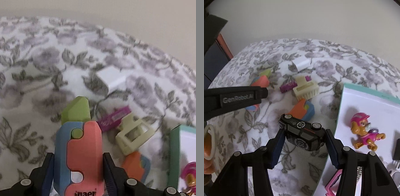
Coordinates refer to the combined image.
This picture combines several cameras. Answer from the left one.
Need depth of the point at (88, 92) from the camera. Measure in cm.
23.8
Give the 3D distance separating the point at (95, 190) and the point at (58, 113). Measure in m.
0.140
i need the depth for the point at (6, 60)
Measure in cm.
25.6
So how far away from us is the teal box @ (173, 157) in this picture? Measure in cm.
18.8
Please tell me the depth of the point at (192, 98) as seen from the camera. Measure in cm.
29.0
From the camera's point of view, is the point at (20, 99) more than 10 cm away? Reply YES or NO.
YES.
